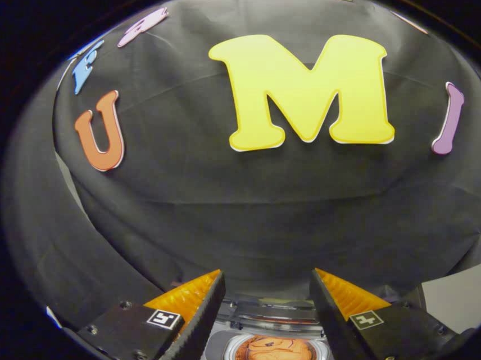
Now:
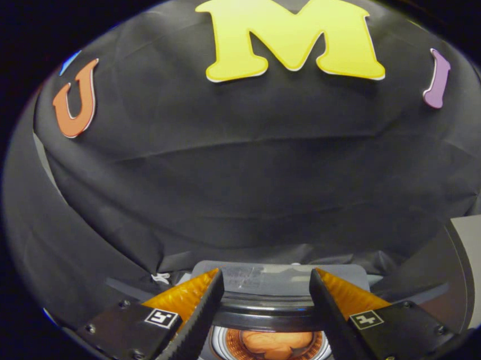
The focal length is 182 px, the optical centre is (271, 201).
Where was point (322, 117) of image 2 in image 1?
[333, 181]
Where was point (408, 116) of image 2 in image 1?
[414, 171]
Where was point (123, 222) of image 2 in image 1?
[147, 249]
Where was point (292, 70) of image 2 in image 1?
[307, 141]
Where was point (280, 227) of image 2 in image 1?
[292, 267]
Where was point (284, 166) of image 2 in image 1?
[297, 221]
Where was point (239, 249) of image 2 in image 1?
[254, 282]
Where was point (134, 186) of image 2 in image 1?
[162, 224]
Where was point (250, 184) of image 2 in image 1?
[268, 234]
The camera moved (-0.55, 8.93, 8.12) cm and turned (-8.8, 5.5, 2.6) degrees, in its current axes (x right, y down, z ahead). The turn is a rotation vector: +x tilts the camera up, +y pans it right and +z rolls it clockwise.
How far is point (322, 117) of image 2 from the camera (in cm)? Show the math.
In image 1: (333, 181)
Lens distortion: too large to triangulate
Estimated depth ≈ 36.5 cm
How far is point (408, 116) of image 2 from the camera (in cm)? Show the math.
In image 1: (414, 171)
Lens distortion: too large to triangulate
Estimated depth ≈ 33.9 cm
